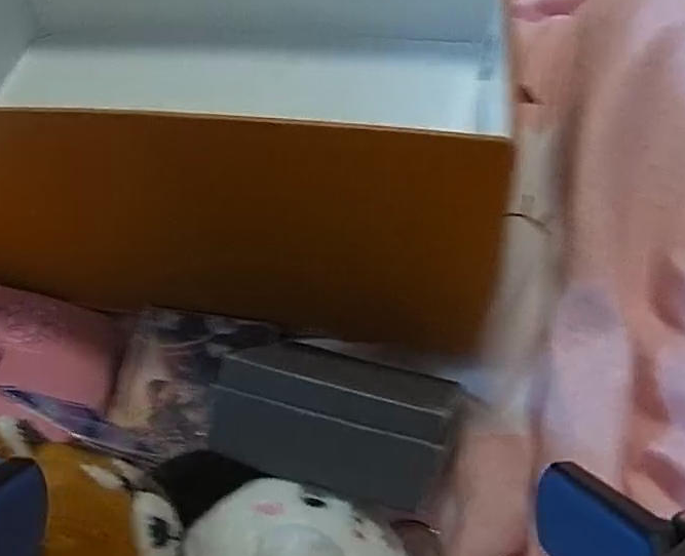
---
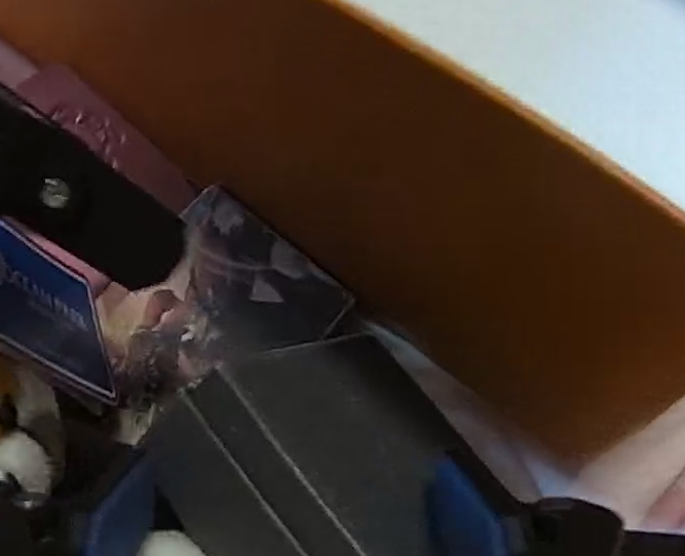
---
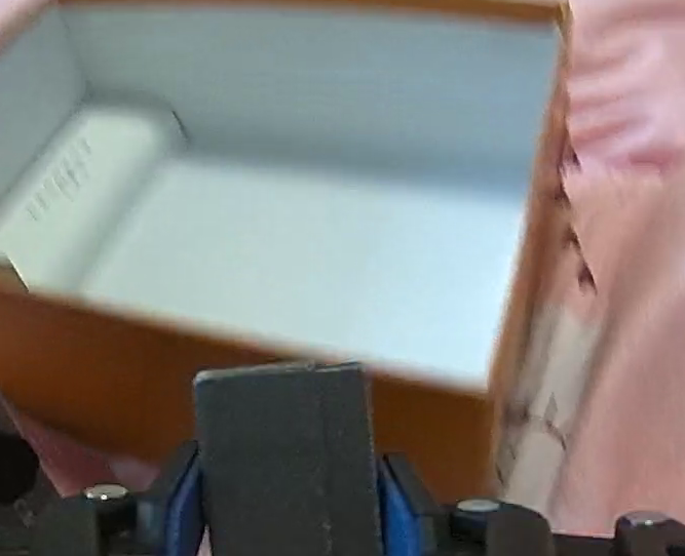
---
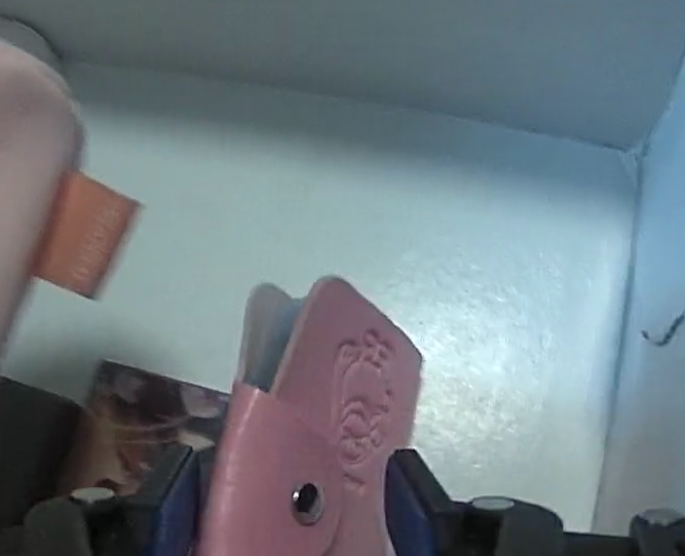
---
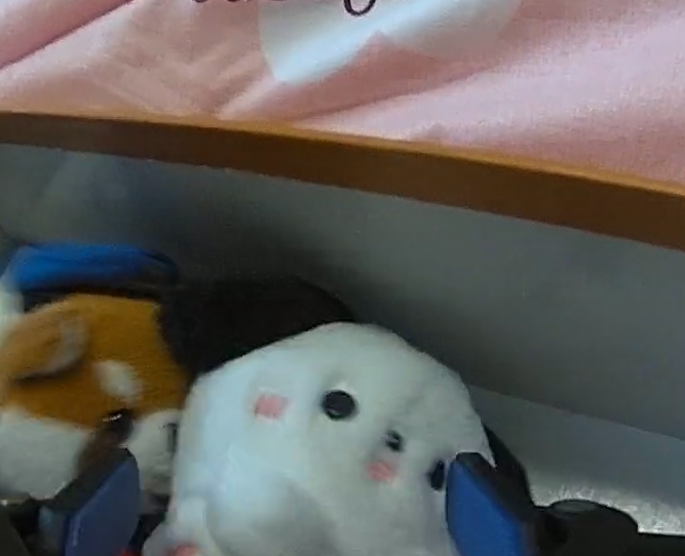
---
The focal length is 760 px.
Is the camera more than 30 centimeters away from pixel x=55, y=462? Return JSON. {"value": false}
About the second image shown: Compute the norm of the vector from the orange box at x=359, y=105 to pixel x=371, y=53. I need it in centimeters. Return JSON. {"value_cm": 1.8}
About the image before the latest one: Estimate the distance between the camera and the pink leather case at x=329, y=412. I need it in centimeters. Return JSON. {"value_cm": 14.1}
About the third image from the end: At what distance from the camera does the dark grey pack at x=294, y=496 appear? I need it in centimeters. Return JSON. {"value_cm": 12.3}
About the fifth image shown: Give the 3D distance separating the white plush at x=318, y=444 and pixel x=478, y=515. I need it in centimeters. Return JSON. {"value_cm": 3.7}
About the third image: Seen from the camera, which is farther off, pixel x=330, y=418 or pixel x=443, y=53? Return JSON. {"value": "pixel x=443, y=53"}
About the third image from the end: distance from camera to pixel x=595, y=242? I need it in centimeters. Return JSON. {"value_cm": 37.4}
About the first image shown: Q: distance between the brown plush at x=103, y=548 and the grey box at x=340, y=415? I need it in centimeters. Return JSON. {"value_cm": 8.4}
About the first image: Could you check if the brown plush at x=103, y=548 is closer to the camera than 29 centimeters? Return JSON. {"value": true}
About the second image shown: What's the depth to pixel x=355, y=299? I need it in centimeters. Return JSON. {"value_cm": 23.3}
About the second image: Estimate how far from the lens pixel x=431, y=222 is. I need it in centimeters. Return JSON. {"value_cm": 17.6}
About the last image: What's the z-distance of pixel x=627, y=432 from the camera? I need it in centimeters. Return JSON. {"value_cm": 20.5}
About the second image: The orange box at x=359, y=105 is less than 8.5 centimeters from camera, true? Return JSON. {"value": false}
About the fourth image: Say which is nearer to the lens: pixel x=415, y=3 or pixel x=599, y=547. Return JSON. {"value": "pixel x=599, y=547"}
